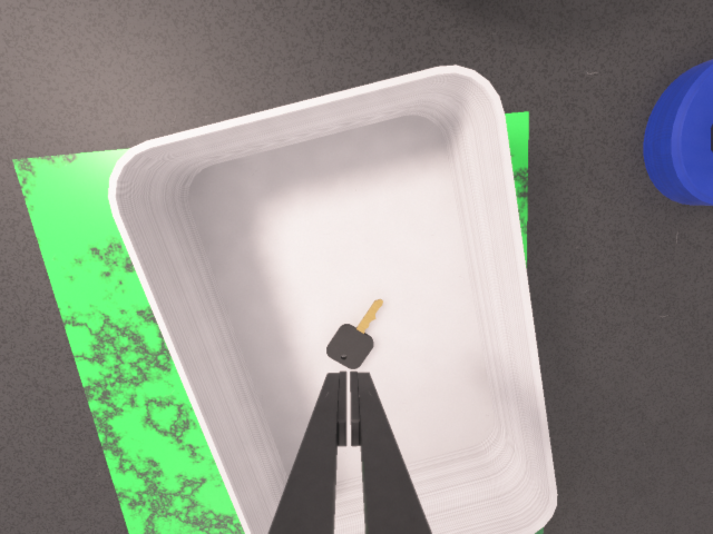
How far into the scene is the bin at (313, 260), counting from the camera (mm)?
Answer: 208
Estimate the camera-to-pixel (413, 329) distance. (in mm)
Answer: 223
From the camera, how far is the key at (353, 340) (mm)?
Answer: 218
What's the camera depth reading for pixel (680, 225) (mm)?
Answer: 223
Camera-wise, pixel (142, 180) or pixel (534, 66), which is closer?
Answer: pixel (142, 180)
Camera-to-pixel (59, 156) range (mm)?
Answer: 189
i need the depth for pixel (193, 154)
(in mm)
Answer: 155
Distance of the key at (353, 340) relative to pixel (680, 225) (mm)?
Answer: 239
